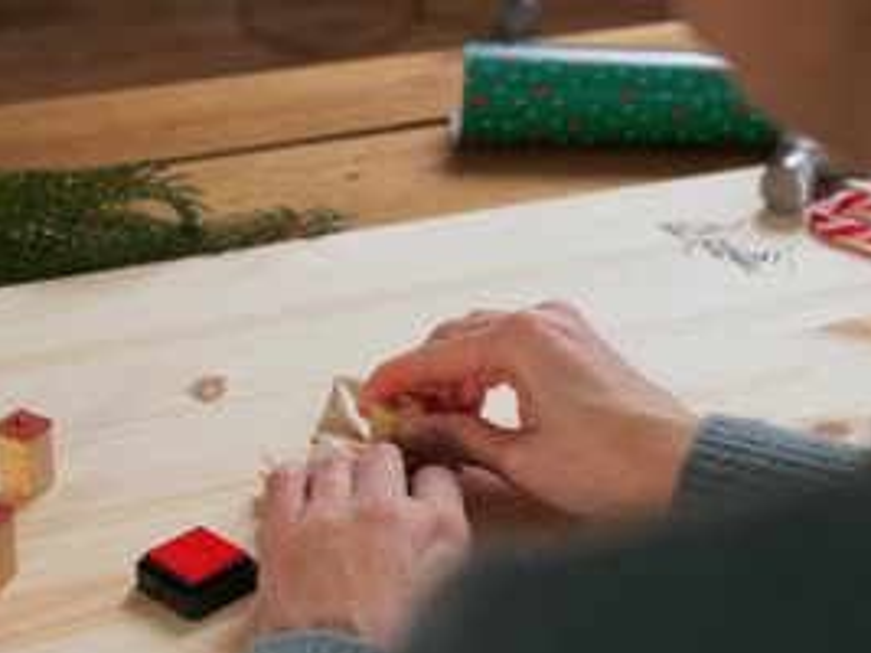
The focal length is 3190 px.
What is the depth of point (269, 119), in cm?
227.8
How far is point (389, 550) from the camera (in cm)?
164.6
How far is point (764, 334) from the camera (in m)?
1.946
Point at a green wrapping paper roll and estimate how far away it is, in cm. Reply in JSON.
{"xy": [605, 99], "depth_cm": 222.7}
